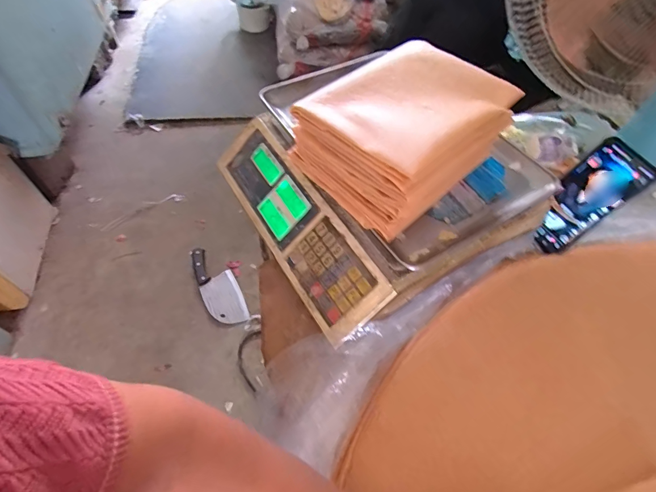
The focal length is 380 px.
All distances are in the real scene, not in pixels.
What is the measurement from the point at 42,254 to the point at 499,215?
3.540ft

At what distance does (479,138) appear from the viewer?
0.397 meters

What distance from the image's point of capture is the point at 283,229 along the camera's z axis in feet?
1.584

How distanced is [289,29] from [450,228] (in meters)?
1.206

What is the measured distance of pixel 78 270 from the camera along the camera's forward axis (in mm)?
1006

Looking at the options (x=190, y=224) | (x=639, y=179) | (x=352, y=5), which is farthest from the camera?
(x=352, y=5)

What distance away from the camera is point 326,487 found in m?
0.315

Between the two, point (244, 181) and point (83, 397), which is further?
point (244, 181)

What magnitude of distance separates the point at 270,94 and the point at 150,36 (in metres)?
1.418

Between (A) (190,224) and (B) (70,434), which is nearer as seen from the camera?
(B) (70,434)

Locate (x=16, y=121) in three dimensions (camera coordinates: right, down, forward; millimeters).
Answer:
(-708, -283, 863)

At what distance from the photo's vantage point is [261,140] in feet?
1.752

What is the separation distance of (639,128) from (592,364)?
0.281 meters

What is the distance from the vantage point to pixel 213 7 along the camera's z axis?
169.5 cm

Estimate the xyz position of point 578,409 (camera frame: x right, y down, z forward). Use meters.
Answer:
(0.275, 0.180, 0.417)

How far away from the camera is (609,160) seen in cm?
46.9

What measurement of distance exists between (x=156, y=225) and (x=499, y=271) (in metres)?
0.959

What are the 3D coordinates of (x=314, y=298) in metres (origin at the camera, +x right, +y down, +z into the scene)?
(-0.016, 0.061, 0.439)

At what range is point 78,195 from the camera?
1155 mm

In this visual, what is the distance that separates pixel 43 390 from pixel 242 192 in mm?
372

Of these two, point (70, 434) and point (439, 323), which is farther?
point (439, 323)

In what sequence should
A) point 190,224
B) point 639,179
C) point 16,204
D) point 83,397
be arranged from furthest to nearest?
point 190,224 → point 16,204 → point 639,179 → point 83,397

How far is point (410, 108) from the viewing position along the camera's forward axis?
15.24 inches
